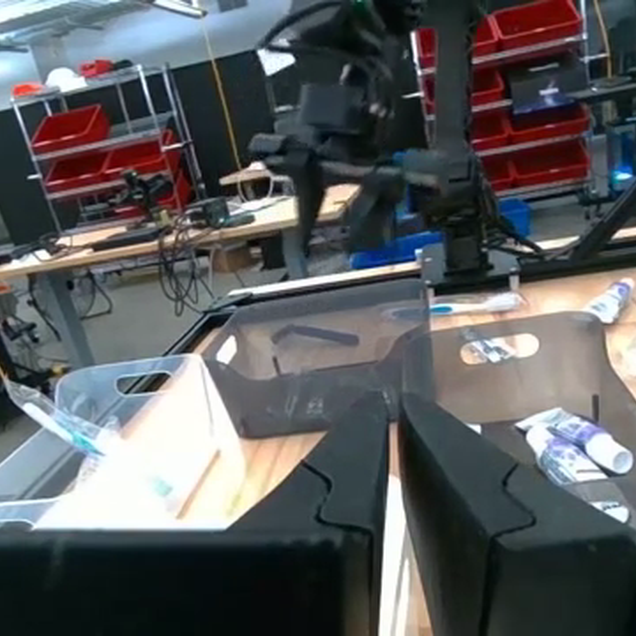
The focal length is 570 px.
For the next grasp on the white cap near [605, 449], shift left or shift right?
right
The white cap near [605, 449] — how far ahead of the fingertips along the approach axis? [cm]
19.4 centimetres
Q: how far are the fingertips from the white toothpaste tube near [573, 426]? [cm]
29.6 centimetres
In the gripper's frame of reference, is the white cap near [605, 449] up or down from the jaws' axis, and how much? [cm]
12.9 centimetres down
